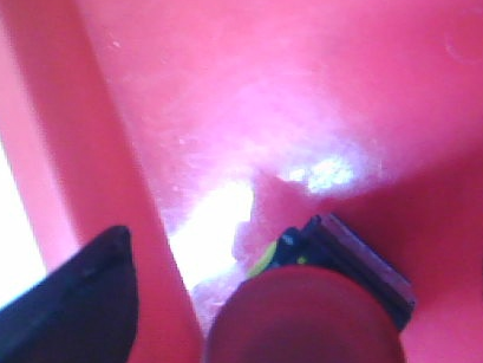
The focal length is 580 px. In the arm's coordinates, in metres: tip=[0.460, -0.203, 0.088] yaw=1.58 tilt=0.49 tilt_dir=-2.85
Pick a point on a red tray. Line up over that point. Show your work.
Red tray: at (430, 28)
Spot straight below the gripper: (322, 267)
Error right in the image ≈ 0.027 m
Error up in the image ≈ 0.062 m
Image right, in the arm's axes = (cos(yaw), sin(yaw)) = (cos(1.58), sin(1.58)) = (-0.009, 1.000)
Image up, in the arm's axes = (-sin(yaw), cos(yaw)) = (-1.000, -0.009)
Move = error right · image right + error up · image up = 0.027 · (-0.009, 1.000) + 0.062 · (-1.000, -0.009) = (-0.062, 0.026) m
Target = tip + move = (0.460, -0.203) + (-0.062, 0.026) = (0.398, -0.177) m
Length of the move = √((-0.062)² + 0.026²) = 0.067 m
Lined up already (within 0.02 m)? 0.067 ≥ 0.02, so no
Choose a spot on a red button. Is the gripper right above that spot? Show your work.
Red button: at (306, 336)
Spot straight below the gripper: (322, 267)
Error right in the image ≈ -0.001 m
Error up in the image ≈ -0.008 m
Image right, in the arm's axes = (cos(yaw), sin(yaw)) = (cos(1.58), sin(1.58)) = (-0.009, 1.000)
Image up, in the arm's axes = (-sin(yaw), cos(yaw)) = (-1.000, -0.009)
Move = error right · image right + error up · image up = -0.001 · (-0.009, 1.000) + (-0.008) · (-1.000, -0.009) = (0.008, -0.001) m
Target = tip + move = (0.460, -0.203) + (0.008, -0.001) = (0.468, -0.204) m
Length of the move = √(0.008² + (-0.001)²) = 0.008 m
Lined up (within 0.02 m)? 0.008 < 0.02, so yes
